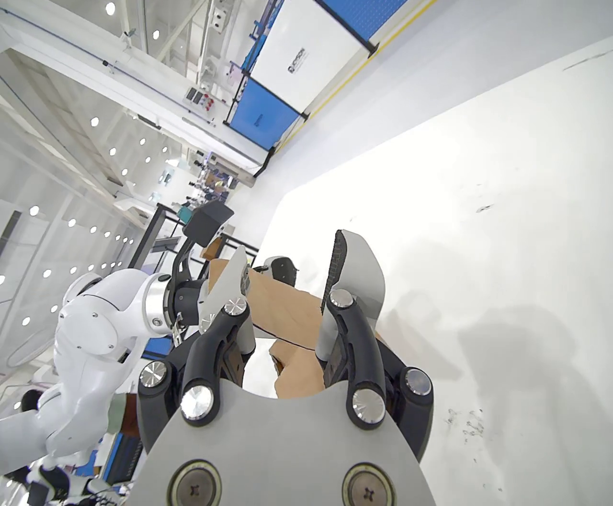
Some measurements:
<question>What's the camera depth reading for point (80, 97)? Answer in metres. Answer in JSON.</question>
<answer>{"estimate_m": 3.33}</answer>
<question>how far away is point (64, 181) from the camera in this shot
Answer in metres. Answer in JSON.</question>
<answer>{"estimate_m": 3.97}</answer>
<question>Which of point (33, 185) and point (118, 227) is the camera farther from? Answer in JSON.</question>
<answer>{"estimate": "point (118, 227)"}</answer>
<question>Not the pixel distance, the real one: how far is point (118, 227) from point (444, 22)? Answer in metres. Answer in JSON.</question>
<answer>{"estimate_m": 6.66}</answer>
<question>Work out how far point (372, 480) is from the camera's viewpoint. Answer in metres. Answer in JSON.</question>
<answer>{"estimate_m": 0.05}</answer>
